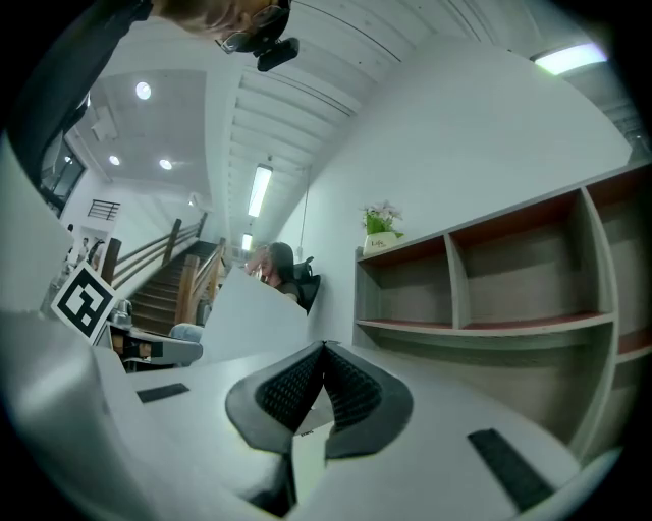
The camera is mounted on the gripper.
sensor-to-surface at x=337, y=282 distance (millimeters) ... 873
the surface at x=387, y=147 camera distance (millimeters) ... 698
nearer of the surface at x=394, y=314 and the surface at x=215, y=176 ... surface at x=394, y=314
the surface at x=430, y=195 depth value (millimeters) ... 460
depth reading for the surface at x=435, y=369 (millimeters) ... 329
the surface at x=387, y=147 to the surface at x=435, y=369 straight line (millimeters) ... 1018
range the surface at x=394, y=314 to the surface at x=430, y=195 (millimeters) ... 445
